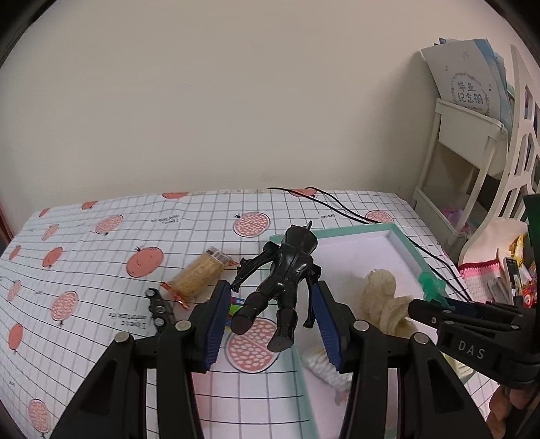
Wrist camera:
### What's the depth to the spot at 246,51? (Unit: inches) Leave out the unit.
13.1

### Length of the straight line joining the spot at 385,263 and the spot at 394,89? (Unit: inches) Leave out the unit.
15.9

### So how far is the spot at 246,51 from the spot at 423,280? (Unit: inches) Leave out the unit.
19.1

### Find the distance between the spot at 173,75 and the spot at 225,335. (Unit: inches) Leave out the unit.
19.5

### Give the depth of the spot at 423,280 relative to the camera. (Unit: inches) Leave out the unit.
6.6

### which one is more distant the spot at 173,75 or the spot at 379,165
spot at 379,165

